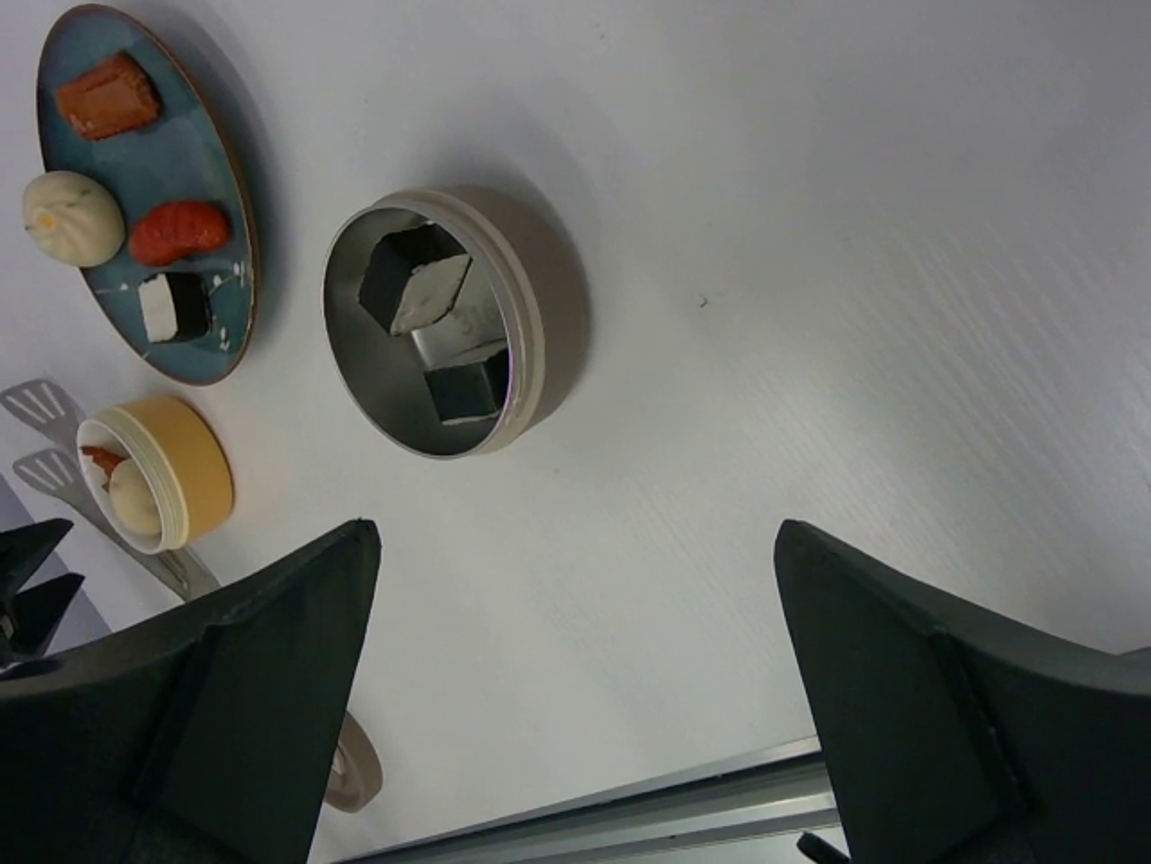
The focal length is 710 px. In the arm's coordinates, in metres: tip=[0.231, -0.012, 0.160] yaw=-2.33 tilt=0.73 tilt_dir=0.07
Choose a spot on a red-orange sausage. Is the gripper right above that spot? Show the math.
Red-orange sausage: at (177, 229)
Going straight down, the gripper lands at: (797, 360)
Gap right in the image ≈ -0.345 m
Gap up in the image ≈ 0.032 m
Image right, in the arm's axes = (cos(yaw), sin(yaw)) = (cos(-2.33), sin(-2.33)) = (-0.688, -0.725)
Image up, in the arm's axes = (-sin(yaw), cos(yaw)) = (0.725, -0.688)
Move = gap right · image right + gap up · image up = -0.345 · (-0.688, -0.725) + 0.032 · (0.725, -0.688) = (0.261, 0.228) m
Goal = tip + move = (0.231, -0.012) + (0.261, 0.228) = (0.492, 0.216) m
Distance to move = √(0.261² + 0.228²) = 0.347 m
Lined up (within 0.02 m)? 0.347 ≥ 0.02, so no
